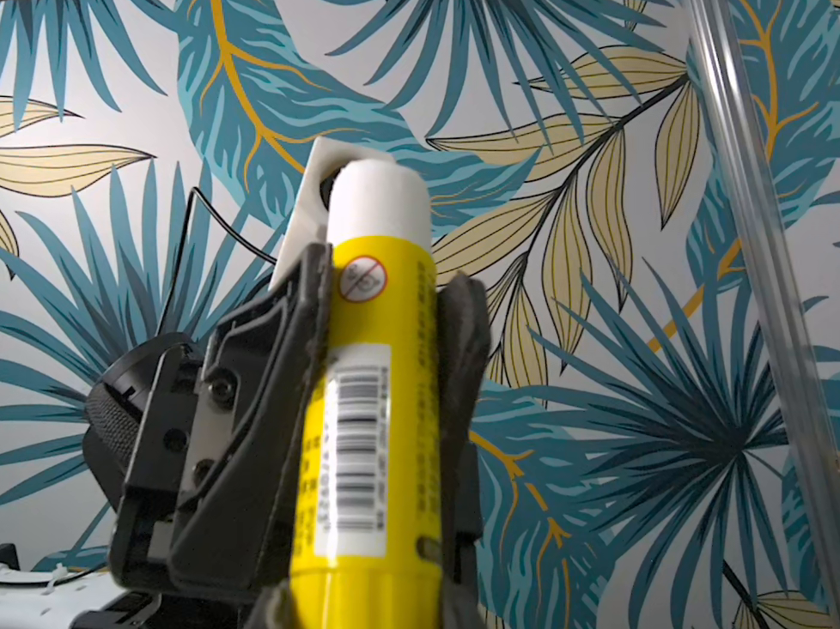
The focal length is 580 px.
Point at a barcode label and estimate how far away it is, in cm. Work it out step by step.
Pixel: (353, 447)
Edge pixels: (320, 450), (388, 452)
Size in the image = sqrt((388 - 320)^2 + (452 - 450)^2) = 68 px
True size ≈ 1.1 cm
Distance from the camera = focal length * true size / size in the image = 580 * 1.1 / 68 = 9.4 cm
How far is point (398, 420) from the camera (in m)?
0.10
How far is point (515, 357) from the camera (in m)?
0.69
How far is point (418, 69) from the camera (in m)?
0.68
